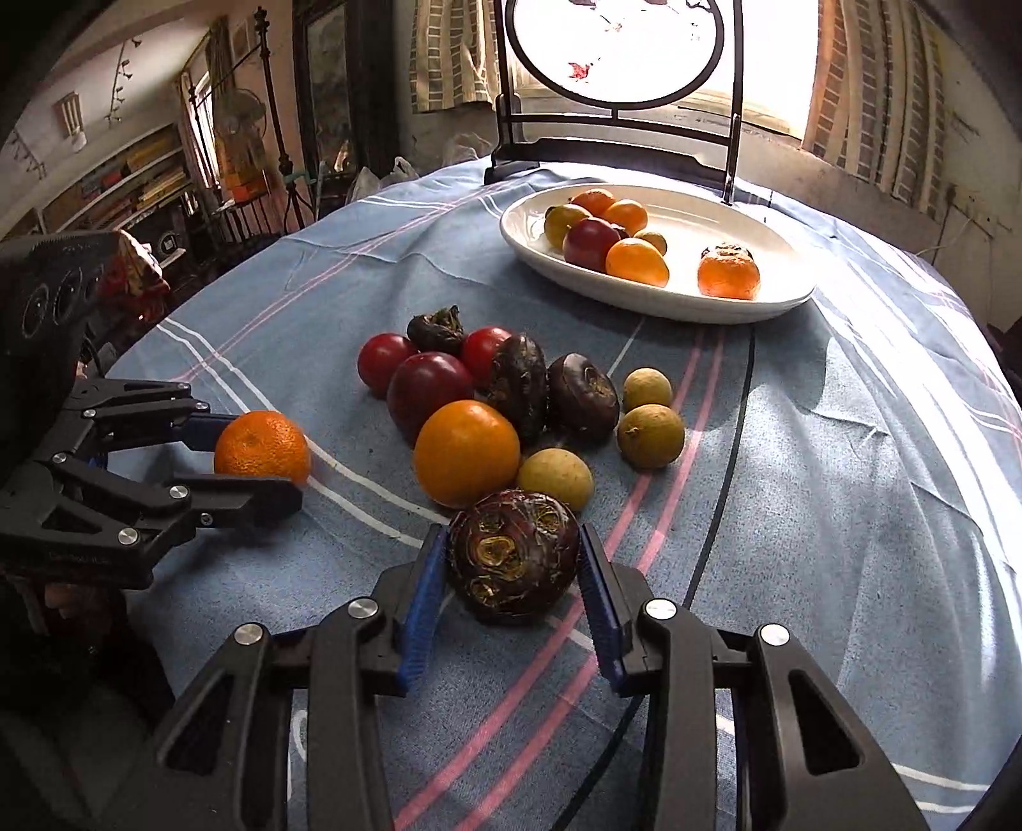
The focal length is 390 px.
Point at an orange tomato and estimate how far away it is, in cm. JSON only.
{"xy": [637, 261], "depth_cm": 21.5}
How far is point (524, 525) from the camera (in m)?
0.117
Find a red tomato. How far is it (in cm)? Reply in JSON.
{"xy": [384, 353], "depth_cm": 18.4}
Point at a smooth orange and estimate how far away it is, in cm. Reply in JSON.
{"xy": [466, 457], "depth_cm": 12.9}
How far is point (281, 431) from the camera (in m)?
0.141
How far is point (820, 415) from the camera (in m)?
0.167
